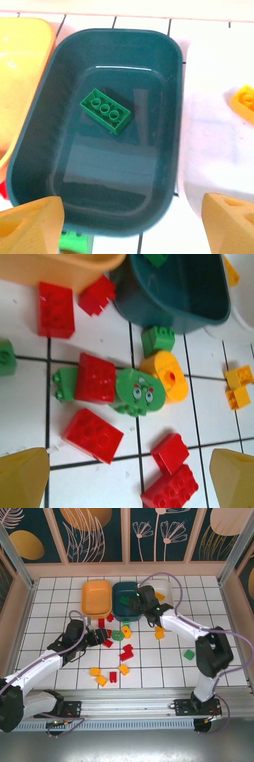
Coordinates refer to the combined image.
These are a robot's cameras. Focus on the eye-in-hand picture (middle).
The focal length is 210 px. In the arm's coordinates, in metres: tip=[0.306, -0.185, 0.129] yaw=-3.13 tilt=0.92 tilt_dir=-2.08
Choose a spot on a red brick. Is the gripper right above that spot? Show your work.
Red brick: at (93, 435)
Where the gripper would land: (57, 452)
Error right in the picture ≈ 0.026 m
Error up in the picture ≈ 0.015 m
Picture right, in the arm's axes = (cos(yaw), sin(yaw)) = (cos(-3.13), sin(-3.13)) = (-1.000, -0.012)
Picture up, in the arm's axes = (-sin(yaw), cos(yaw)) = (0.012, -1.000)
Move = error right · picture right + error up · picture up = 0.026 · (-1.000, -0.012) + 0.015 · (0.012, -1.000) = (-0.026, -0.015) m
Target = tip + move = (0.306, -0.185) + (-0.026, -0.015) = (0.280, -0.200) m
Distance to move = √((-0.026)² + (-0.015)²) = 0.030 m
Lined up (within 0.02 m)? 0.030 ≥ 0.02, so no
